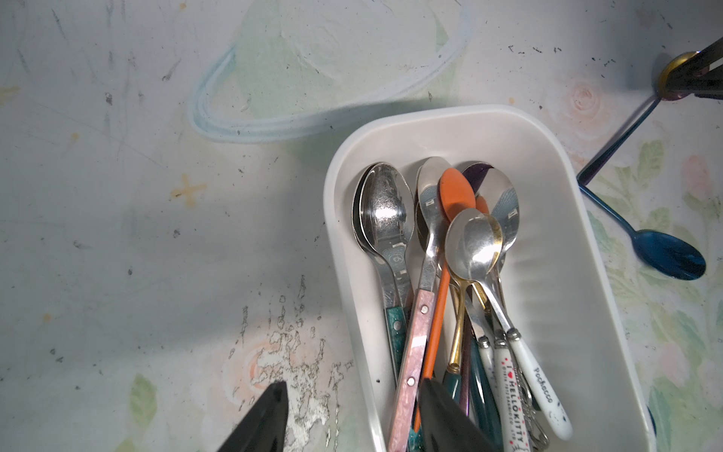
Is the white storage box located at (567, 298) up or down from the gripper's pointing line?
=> Down.
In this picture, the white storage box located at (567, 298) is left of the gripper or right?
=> Right.
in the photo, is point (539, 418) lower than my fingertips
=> Yes.
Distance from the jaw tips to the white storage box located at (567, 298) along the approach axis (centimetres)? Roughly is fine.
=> 8 cm.
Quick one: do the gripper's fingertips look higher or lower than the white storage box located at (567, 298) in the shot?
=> Lower.
